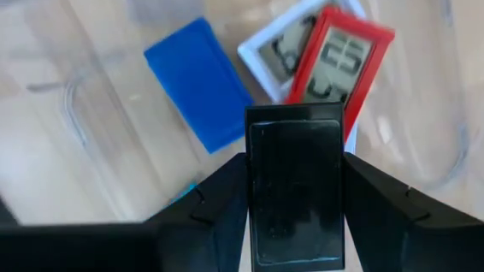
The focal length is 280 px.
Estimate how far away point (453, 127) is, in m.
0.182
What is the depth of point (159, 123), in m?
0.165
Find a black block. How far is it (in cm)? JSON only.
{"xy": [295, 190], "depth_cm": 9.7}
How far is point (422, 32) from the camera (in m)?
0.164
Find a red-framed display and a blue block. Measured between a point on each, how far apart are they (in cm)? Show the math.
Red-framed display: at (340, 62), depth: about 12.8 cm
Blue block: at (196, 81), depth: about 14.0 cm
Difference in the image plane: about 7.0 cm
Depth difference = 14.0 - 12.8 = 1.2 cm
Straight-line distance = sqrt(difference in the image plane^2 + depth difference^2) = sqrt(7.0^2 + 1.2^2) = 7.1 cm
